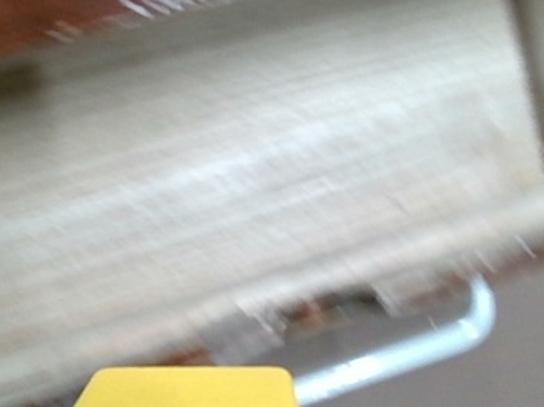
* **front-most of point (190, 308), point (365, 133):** point (190, 308)
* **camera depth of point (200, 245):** 284 mm
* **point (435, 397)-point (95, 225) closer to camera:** point (95, 225)
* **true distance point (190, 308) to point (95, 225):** 57 mm
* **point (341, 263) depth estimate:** 261 mm
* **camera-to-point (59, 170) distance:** 273 mm
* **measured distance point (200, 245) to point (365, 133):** 91 mm
